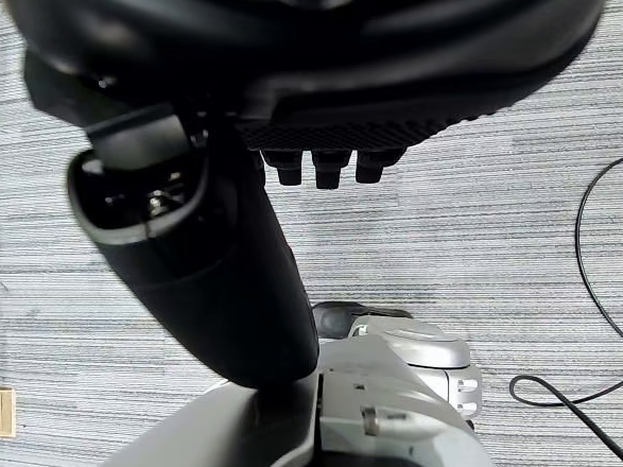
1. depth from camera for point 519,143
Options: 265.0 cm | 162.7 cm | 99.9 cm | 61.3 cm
61.3 cm
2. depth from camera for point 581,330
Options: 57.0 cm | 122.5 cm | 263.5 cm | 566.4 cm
57.0 cm
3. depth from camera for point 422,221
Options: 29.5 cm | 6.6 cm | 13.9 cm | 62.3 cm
62.3 cm
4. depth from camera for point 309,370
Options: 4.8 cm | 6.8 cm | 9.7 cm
9.7 cm
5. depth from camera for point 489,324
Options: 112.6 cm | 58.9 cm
58.9 cm
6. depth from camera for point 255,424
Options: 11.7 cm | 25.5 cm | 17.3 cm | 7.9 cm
7.9 cm
